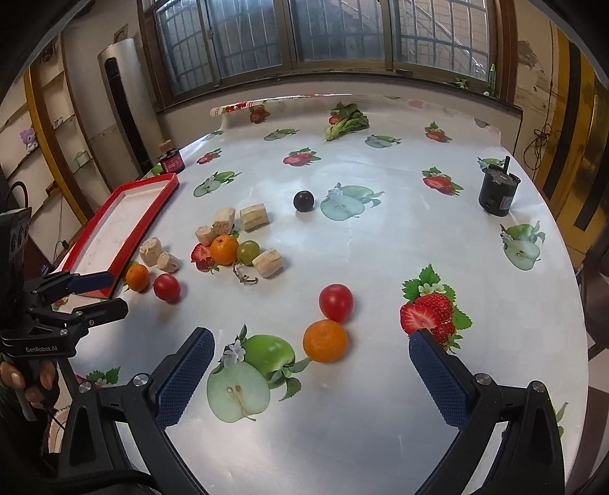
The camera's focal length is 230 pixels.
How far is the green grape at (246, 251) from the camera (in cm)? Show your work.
Real size ≈ 2.7 cm
Edges: (240, 261), (255, 241)
Apparent size = √((255 - 240)² + (261 - 241)²) = 25 px
Distance from the camera = focal length × real size / apparent size = 230 × 2.7 / 25 = 24.8 cm
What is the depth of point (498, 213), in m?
0.267
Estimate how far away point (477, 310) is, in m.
0.188
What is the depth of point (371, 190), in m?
0.331
